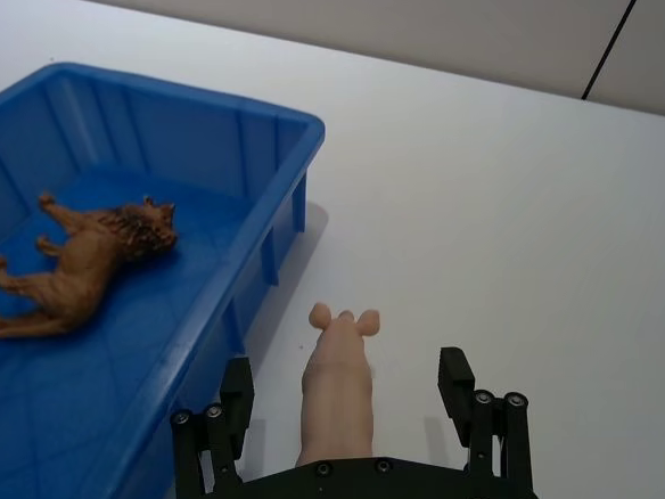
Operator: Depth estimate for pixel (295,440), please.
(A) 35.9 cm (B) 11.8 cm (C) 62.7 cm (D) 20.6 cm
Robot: (D)
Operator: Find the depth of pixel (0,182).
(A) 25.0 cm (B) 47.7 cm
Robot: (A)
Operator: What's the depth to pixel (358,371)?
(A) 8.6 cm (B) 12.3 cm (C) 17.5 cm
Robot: (C)
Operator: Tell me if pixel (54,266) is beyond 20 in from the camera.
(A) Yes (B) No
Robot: (B)
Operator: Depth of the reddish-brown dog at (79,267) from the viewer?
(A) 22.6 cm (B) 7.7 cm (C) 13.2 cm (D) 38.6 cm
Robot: (A)
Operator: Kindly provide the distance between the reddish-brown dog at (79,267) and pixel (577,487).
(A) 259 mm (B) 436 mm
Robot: (A)
